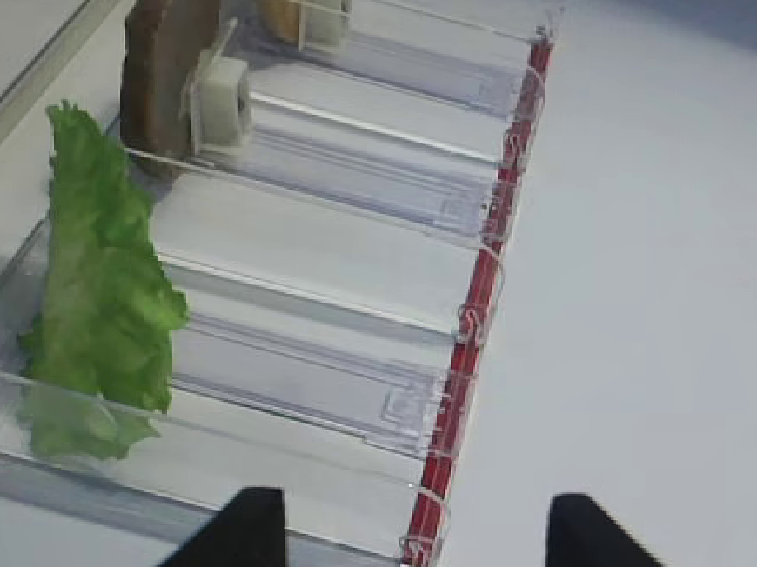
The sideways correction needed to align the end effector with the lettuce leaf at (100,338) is 0.102 m left.
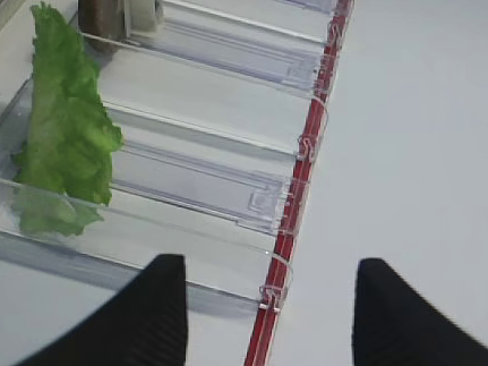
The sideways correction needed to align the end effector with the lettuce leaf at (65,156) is 0.102 m left.
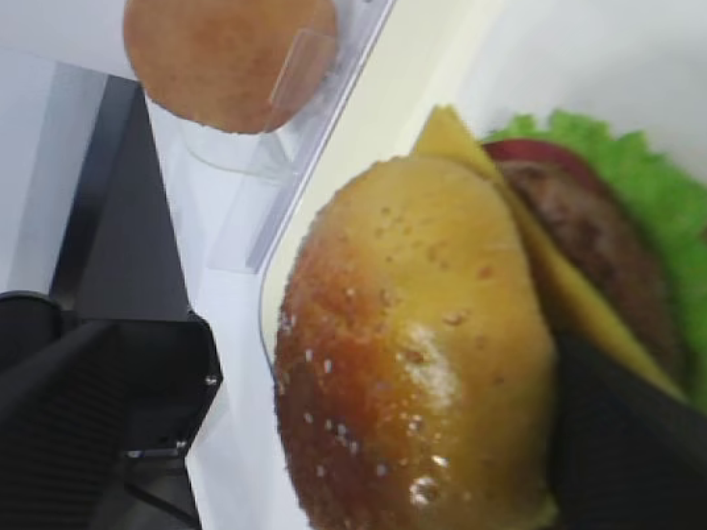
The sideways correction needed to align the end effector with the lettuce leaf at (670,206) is 0.068 m right.
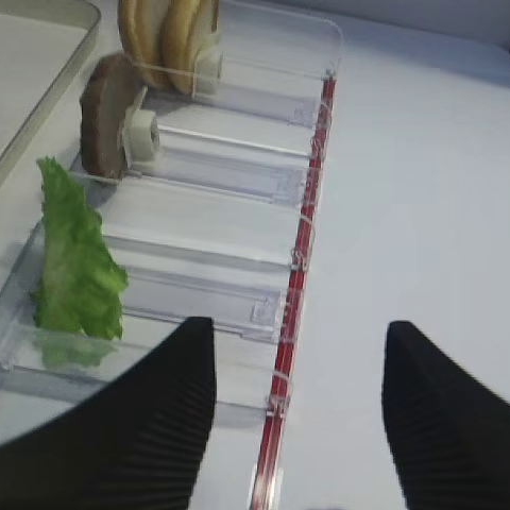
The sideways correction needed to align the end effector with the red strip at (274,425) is 0.018 m left.
